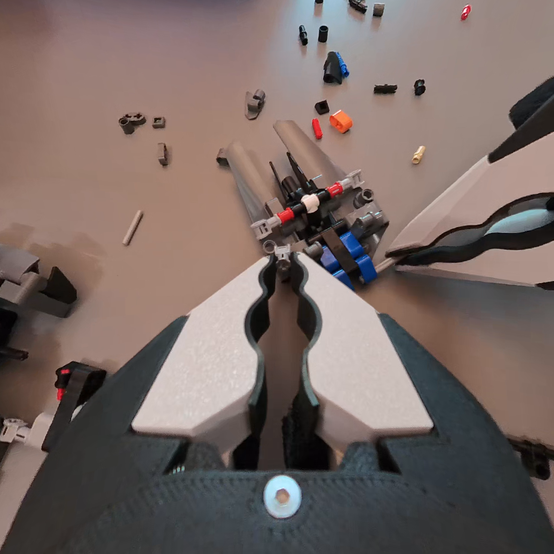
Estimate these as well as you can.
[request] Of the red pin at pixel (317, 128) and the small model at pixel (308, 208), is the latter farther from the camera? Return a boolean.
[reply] false
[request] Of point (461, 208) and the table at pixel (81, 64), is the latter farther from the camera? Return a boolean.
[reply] true
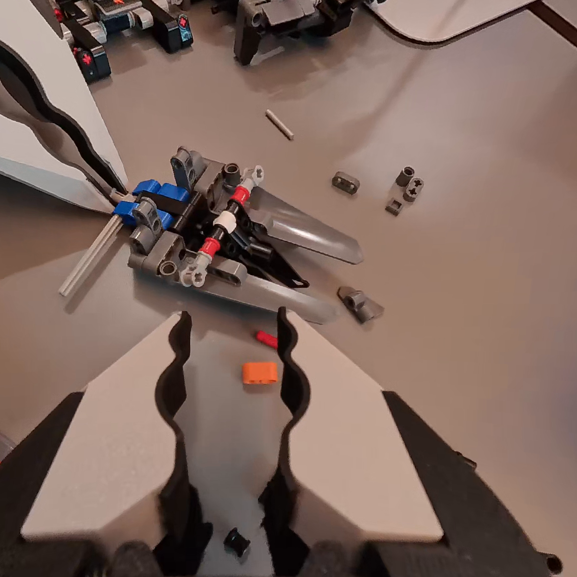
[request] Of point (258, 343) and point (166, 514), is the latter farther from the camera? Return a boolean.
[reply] false
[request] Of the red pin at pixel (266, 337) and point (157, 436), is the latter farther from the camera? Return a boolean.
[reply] false
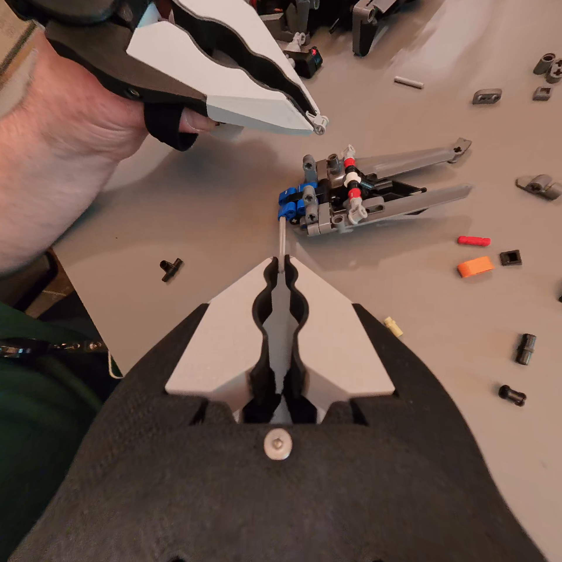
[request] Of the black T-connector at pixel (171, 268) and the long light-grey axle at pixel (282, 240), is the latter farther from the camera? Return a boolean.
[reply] false
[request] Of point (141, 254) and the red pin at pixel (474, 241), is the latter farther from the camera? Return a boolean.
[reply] false
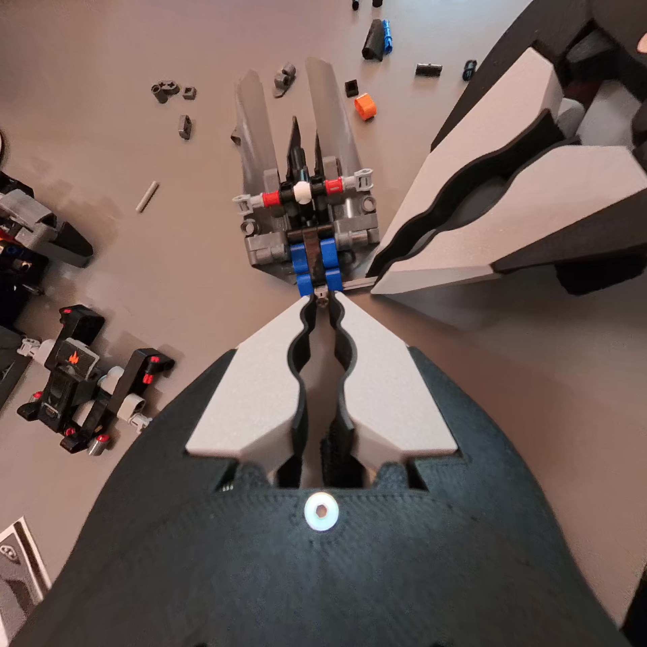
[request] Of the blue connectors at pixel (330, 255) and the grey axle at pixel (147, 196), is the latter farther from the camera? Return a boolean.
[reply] true
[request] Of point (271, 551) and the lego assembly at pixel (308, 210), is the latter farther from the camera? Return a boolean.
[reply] true
